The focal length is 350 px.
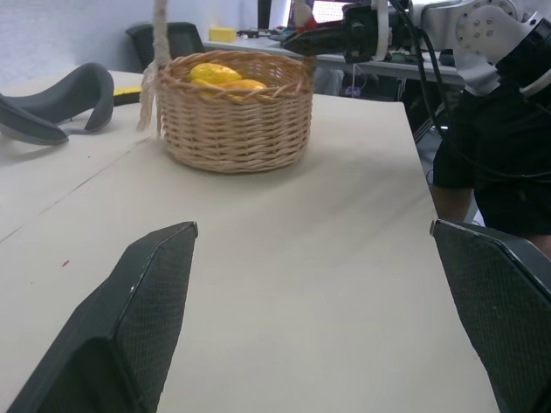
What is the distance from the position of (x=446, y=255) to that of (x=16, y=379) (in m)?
0.25

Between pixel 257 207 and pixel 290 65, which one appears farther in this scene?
pixel 290 65

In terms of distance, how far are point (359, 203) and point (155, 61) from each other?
281 mm

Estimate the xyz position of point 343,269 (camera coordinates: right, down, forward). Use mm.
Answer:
(58, 54, 295)

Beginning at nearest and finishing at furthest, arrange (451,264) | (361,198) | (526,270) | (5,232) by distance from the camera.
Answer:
(526,270) → (451,264) → (5,232) → (361,198)

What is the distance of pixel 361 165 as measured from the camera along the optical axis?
0.46 meters

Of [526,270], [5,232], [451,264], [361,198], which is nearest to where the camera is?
[526,270]

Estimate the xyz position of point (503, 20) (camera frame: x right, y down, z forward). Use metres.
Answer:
(0.217, -0.178, 0.325)

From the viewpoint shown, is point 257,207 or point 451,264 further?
point 257,207

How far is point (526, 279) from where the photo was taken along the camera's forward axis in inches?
2.49

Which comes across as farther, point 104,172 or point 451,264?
point 104,172

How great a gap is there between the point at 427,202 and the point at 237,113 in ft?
0.78

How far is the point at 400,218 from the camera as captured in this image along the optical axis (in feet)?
1.20

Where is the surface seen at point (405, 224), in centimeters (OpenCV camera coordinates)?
(13.5, 1.9, 35.7)

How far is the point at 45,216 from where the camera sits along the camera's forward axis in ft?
1.07

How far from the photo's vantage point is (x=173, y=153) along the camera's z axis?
1.379 ft

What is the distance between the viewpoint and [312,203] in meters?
0.37

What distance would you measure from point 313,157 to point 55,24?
0.68 meters

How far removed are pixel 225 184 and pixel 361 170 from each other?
0.18 m

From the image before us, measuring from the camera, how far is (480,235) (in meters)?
0.08

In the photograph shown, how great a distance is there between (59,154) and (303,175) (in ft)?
1.02

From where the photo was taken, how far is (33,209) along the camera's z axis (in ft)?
1.10

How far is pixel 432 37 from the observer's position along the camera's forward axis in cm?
35.9
